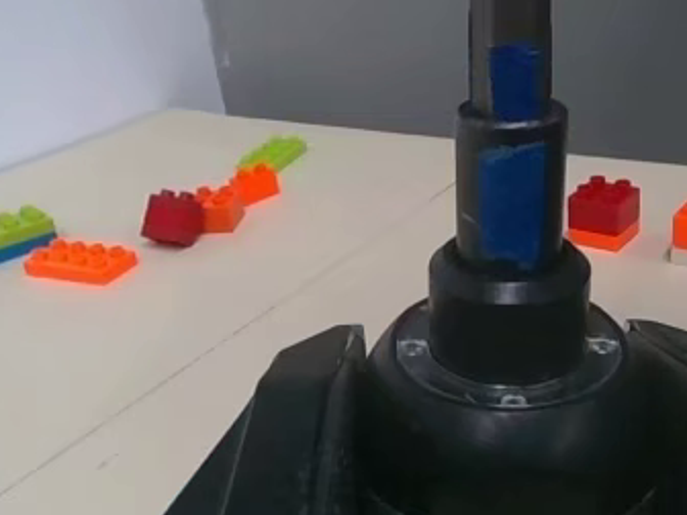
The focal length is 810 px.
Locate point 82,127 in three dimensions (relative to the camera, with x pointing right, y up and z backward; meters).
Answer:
(-0.235, 0.118, -0.766)

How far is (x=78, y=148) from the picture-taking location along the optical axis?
29.46 inches

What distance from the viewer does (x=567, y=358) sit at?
0.077m

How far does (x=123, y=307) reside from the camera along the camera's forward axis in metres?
0.440

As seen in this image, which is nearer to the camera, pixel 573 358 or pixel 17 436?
pixel 573 358

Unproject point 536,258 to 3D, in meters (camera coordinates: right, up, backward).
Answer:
(0.018, 0.000, -0.075)

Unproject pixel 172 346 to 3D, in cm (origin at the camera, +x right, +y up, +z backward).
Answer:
(-8.1, -4.3, -39.6)

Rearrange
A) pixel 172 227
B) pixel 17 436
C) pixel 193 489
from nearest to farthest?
pixel 193 489
pixel 17 436
pixel 172 227

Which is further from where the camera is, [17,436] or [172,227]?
[172,227]

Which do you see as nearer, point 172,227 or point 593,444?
point 593,444

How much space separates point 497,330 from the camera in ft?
0.244

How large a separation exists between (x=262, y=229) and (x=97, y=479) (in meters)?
0.228

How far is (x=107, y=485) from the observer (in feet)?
1.011

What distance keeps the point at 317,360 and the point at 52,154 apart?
0.705 m

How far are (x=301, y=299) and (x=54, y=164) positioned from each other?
375 mm

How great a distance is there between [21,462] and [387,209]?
0.266 meters

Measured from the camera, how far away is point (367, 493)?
8.3 centimetres

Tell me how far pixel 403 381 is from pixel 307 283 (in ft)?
1.174

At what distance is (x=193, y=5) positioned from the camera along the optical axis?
0.835 metres

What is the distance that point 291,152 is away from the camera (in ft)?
2.080

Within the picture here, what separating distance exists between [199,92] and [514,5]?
82.1 cm

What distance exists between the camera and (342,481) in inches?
2.97

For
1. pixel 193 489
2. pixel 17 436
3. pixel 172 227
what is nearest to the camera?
pixel 193 489
